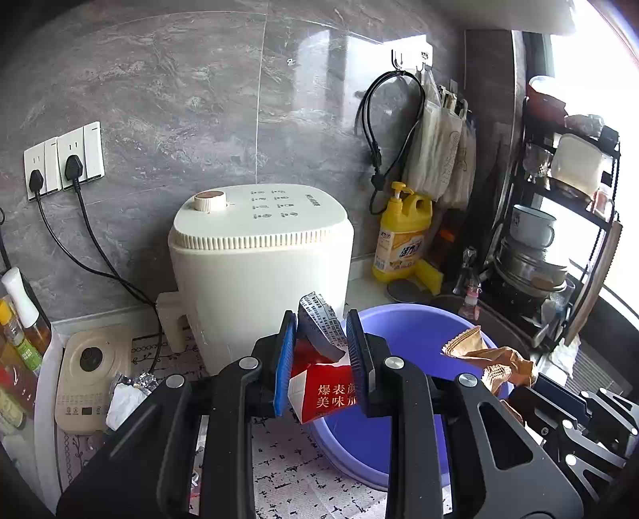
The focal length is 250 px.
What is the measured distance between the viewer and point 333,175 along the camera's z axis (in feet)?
1.514

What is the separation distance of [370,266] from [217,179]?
1.353 feet

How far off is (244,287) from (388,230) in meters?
0.390

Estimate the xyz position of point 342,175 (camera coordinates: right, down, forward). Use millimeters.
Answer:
(47, -159, 472)

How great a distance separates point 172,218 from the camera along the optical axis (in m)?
0.349

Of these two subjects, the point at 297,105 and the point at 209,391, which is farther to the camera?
the point at 297,105

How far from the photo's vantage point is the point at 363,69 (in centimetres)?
37.8

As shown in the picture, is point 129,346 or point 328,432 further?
point 129,346

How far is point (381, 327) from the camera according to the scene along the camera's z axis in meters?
0.258

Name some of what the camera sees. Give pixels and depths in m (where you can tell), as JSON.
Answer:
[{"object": "cream appliance", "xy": [260, 264], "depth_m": 0.199}, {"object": "small scale", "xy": [92, 379]}, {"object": "purple basin", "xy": [411, 331], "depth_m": 0.261}]

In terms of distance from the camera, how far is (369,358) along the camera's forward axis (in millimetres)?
81

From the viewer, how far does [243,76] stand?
0.977 ft

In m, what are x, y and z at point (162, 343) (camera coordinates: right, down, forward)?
(-0.289, 0.162, 0.367)

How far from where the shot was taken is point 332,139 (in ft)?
1.396

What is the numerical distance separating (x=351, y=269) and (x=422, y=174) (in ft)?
0.913

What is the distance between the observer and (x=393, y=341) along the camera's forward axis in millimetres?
269

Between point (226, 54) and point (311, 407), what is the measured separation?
0.440m

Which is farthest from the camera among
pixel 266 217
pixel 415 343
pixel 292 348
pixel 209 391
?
pixel 415 343
